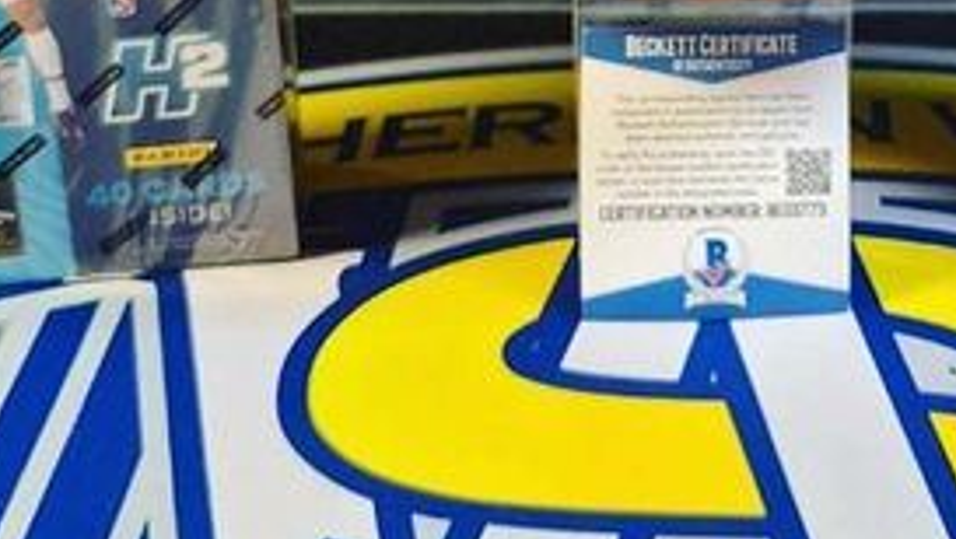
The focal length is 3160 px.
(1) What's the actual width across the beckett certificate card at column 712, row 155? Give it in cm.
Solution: 6.8 cm
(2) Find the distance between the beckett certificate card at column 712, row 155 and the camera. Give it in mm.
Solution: 806 mm
